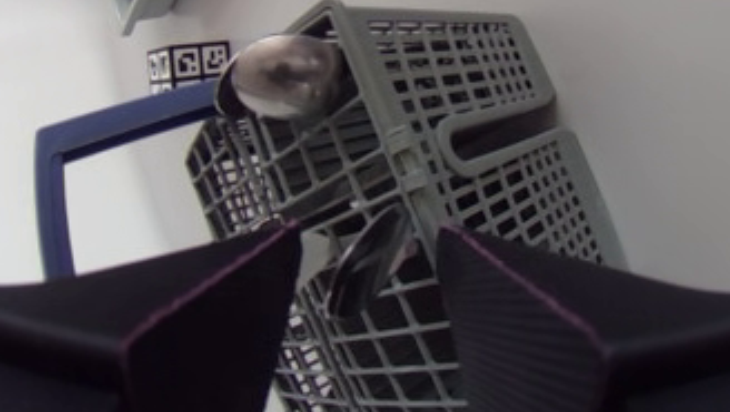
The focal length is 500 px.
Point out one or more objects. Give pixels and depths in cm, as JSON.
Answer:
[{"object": "shiny spoon", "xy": [277, 79], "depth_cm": 14.6}]

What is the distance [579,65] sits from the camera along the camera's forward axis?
21.1 centimetres

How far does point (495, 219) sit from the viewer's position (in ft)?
0.554

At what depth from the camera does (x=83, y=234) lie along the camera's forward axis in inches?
24.94

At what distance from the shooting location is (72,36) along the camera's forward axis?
71.6 cm

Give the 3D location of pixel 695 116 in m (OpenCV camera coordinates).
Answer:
(0.140, -0.031, 0.179)

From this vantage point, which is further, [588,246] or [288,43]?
[588,246]

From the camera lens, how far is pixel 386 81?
152 mm

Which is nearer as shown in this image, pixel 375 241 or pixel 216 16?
pixel 375 241

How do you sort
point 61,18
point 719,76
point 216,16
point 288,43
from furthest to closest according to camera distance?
point 61,18, point 216,16, point 719,76, point 288,43

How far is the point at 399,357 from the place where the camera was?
17.7 cm

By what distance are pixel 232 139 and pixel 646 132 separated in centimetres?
17.9

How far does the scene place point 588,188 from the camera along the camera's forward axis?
0.214m

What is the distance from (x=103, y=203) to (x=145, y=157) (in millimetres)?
96

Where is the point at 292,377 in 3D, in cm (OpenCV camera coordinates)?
(-3.4, 8.3, 23.0)

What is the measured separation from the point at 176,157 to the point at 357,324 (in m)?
0.470

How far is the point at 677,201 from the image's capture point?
0.195 m

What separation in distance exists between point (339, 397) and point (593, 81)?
18.0cm
